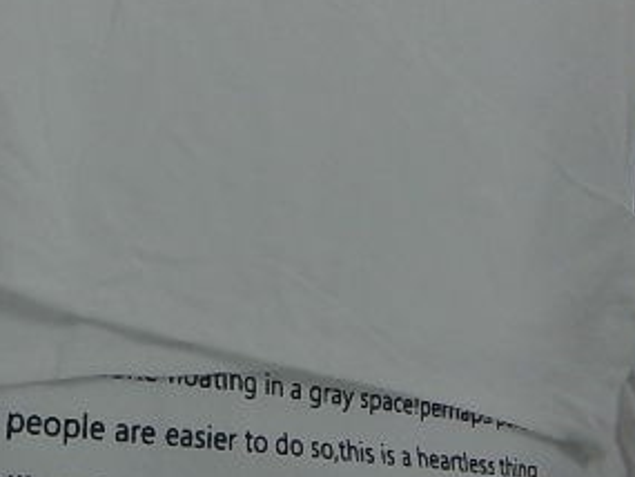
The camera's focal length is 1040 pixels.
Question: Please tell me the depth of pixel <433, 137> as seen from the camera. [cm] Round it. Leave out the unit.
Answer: 50

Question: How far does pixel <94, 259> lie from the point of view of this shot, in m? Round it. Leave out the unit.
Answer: 0.37

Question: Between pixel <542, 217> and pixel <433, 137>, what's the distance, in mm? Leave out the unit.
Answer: 83

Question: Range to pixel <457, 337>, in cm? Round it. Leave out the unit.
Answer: 50

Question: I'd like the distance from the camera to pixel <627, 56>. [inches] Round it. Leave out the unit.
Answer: 24

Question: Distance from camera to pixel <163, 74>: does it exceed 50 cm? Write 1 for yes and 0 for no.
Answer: 0

